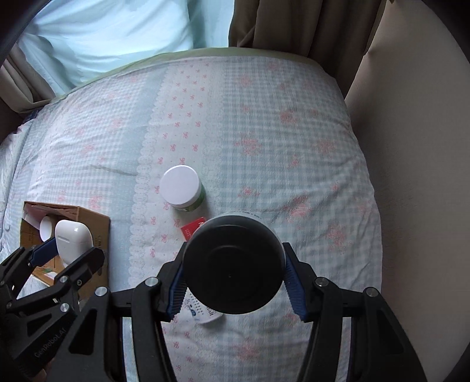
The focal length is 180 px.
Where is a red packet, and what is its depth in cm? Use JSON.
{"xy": [186, 228], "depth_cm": 27.2}
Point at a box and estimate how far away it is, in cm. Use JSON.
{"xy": [97, 222], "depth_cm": 27.1}
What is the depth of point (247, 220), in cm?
8.4
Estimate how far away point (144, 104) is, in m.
0.386
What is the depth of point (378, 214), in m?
0.303
